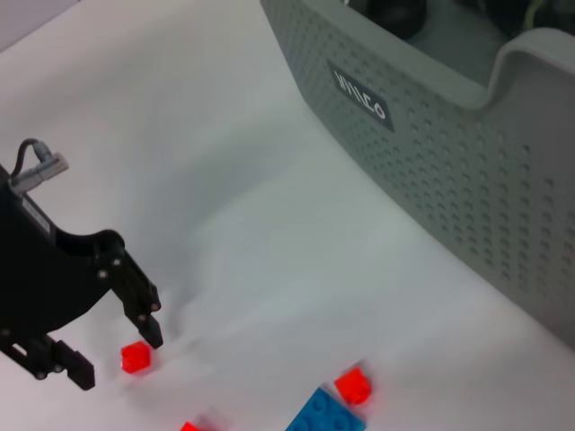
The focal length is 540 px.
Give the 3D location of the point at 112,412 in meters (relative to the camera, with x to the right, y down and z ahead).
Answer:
(-0.115, 0.124, 0.349)

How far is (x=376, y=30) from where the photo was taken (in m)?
0.218

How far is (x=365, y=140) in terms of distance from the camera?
321 millimetres

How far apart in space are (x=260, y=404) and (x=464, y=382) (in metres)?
0.115

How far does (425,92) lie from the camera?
216 millimetres

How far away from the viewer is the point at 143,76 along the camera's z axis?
551 millimetres

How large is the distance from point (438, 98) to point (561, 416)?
0.550ft

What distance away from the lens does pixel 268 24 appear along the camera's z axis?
528 mm

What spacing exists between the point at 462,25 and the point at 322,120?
5.46 inches

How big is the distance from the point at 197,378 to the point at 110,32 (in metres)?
0.446

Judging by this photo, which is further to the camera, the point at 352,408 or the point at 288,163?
the point at 288,163

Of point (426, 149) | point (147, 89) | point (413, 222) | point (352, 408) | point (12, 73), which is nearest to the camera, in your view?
point (426, 149)

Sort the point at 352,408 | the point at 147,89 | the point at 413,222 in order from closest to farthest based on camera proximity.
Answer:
the point at 352,408 < the point at 413,222 < the point at 147,89

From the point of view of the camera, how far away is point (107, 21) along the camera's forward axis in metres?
0.643

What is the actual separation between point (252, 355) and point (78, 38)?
48.1cm

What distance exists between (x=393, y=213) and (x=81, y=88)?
0.388 metres

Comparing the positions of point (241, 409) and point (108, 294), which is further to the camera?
point (108, 294)

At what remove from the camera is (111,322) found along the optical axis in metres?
0.390

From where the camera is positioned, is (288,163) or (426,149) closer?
(426,149)

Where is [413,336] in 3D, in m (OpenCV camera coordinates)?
(0.068, 0.067, 0.309)

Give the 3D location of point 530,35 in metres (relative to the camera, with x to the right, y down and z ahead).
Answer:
(0.061, -0.047, 0.140)

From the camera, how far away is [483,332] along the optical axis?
297mm

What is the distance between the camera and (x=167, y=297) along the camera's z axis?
385 mm
